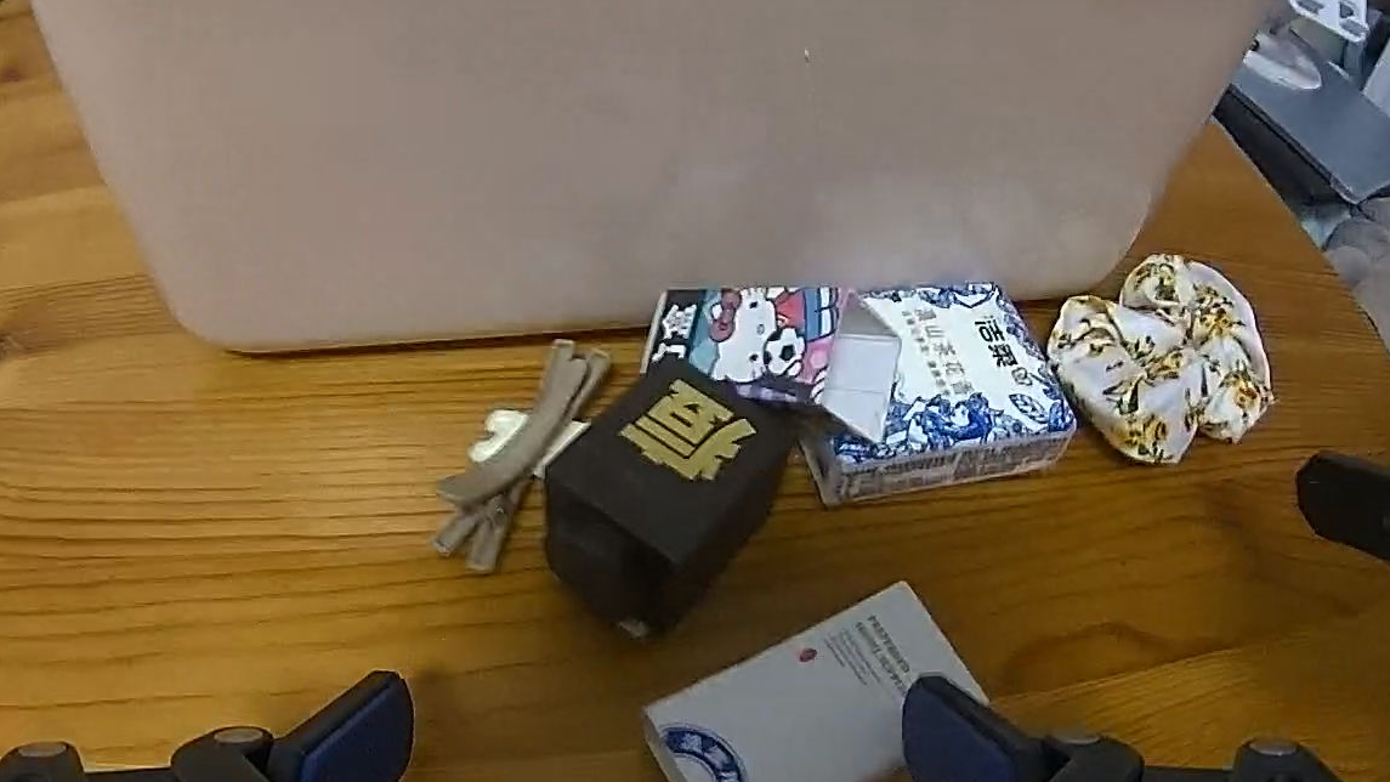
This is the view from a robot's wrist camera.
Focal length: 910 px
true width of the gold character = 19 mm
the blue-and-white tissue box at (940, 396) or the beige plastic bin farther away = The blue-and-white tissue box
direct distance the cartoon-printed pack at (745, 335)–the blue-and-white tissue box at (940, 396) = 50 mm
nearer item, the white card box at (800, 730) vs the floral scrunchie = The white card box
